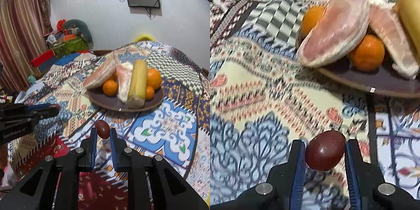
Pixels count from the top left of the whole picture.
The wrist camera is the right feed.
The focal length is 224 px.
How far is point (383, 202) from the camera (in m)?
0.072
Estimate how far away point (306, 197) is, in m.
0.143
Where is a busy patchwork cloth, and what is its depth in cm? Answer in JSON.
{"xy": [239, 81], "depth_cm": 18.1}
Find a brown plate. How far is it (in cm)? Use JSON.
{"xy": [383, 81], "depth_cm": 22.1}
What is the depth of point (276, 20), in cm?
25.7
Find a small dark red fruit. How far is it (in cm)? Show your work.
Pixel: (325, 150)
Endpoints: (325, 131), (325, 171)
Span in pixels = 171 - 131 = 40 px
Actual span ≈ 2.2 cm
Distance from the camera = focal length * actual span / span in pixels = 224 * 2.2 / 40 = 12.3 cm
